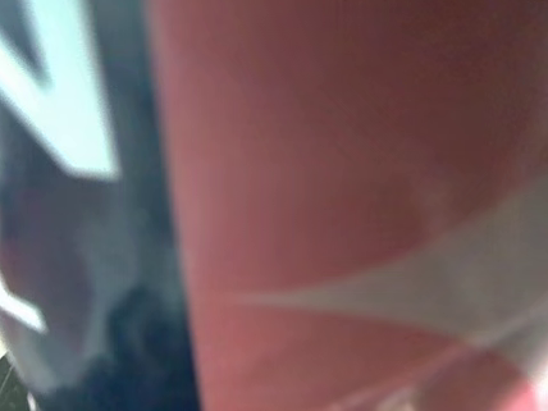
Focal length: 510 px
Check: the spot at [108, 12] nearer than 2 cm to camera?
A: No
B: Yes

A: No

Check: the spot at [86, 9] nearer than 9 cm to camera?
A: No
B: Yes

B: Yes

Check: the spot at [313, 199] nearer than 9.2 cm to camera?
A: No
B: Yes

B: Yes

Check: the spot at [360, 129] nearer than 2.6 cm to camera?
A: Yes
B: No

B: No

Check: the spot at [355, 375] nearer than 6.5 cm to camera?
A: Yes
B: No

A: Yes

